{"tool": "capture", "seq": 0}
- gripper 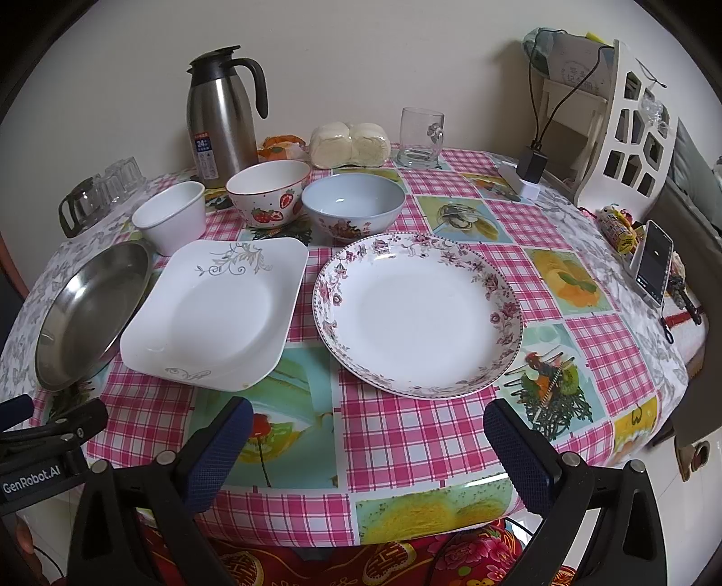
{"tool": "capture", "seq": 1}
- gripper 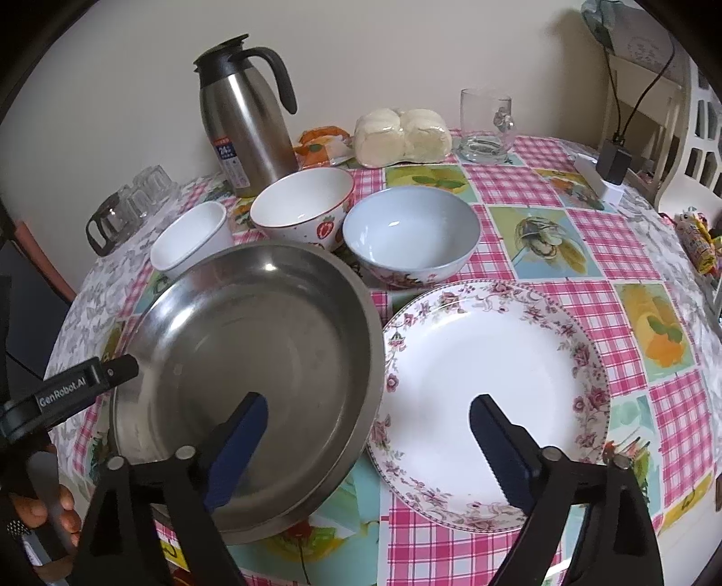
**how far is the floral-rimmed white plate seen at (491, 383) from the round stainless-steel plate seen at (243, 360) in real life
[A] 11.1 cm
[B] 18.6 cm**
[B]

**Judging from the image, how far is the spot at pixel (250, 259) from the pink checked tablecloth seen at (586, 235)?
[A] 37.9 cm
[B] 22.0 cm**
[A]

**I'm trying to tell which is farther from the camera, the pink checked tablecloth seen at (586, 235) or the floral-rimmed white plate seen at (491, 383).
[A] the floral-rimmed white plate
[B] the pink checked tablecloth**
[B]

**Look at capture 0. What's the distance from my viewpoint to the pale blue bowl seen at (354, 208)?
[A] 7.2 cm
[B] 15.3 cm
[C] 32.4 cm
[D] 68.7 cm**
[C]

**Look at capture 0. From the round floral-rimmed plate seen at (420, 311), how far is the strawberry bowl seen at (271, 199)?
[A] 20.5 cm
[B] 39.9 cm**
[A]

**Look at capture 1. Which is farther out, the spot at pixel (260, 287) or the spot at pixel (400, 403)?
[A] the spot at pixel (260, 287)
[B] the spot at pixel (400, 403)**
[A]

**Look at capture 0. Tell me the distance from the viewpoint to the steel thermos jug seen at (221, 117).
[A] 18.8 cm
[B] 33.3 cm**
[B]

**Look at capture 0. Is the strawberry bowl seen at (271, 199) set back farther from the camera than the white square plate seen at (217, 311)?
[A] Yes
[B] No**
[A]

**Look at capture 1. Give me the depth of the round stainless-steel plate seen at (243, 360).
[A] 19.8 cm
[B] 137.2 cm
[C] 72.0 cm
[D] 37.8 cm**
[A]

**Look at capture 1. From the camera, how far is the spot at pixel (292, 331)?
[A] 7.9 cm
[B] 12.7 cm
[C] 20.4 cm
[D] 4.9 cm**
[C]

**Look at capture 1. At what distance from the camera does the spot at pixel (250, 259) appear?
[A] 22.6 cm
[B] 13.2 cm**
[A]

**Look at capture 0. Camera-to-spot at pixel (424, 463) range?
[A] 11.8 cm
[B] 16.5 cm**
[B]

